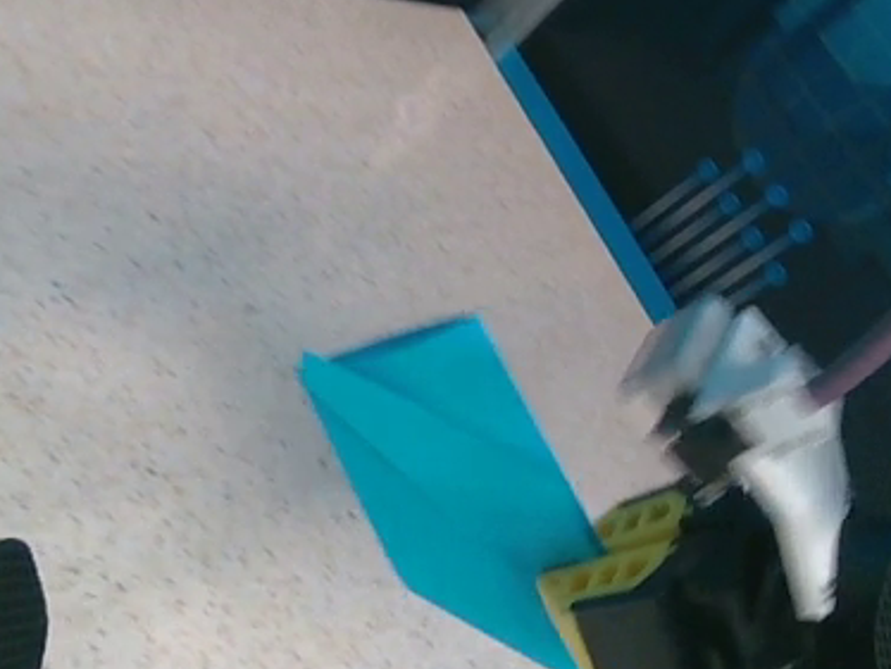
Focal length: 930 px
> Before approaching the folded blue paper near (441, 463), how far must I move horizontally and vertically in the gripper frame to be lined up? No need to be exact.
1 centimetre to the left; 15 centimetres down
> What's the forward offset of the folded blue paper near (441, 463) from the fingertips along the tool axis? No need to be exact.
20 centimetres
